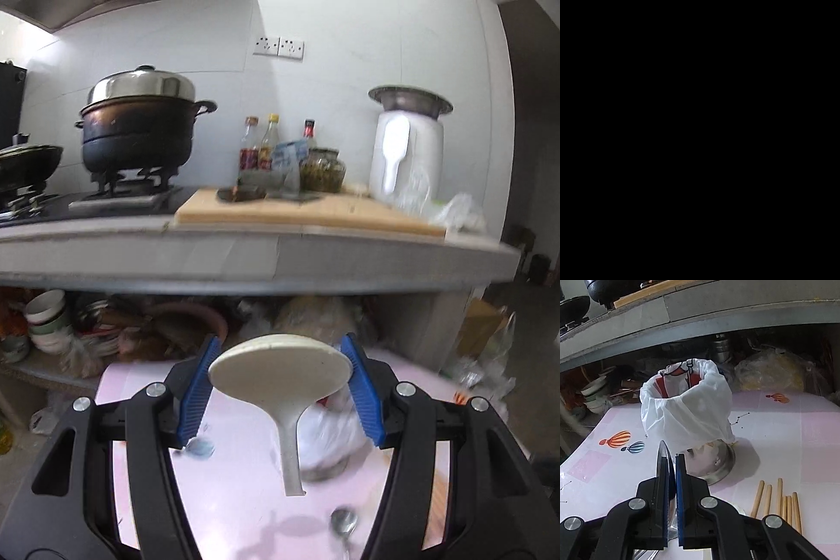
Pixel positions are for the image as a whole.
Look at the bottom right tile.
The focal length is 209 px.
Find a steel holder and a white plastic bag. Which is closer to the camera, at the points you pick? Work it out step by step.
Steel holder: pixel (716, 463), depth ~ 32.7 cm
White plastic bag: pixel (690, 405), depth ~ 25.9 cm
Depths: 25.9 < 32.7
Answer: white plastic bag
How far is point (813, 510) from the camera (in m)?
0.212
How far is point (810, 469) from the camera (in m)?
0.270
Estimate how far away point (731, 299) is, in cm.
31.3
